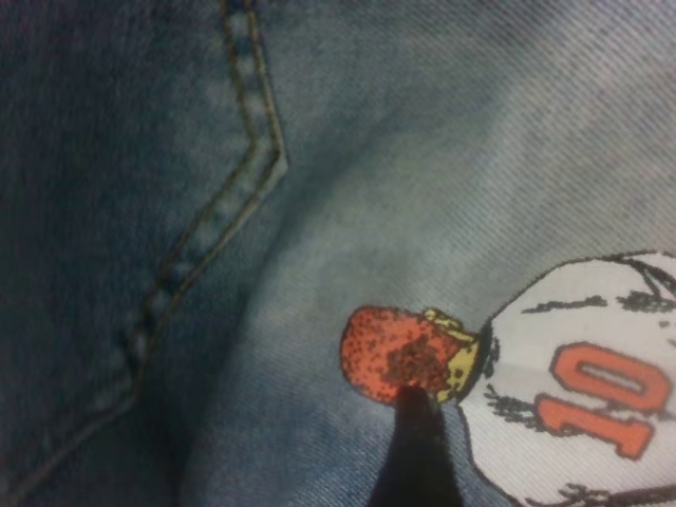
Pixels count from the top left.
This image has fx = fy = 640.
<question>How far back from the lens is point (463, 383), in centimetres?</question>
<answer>12.9 centimetres</answer>
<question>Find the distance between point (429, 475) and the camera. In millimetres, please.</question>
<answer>91 millimetres</answer>
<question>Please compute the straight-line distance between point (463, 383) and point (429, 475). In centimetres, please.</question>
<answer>4.1 centimetres</answer>
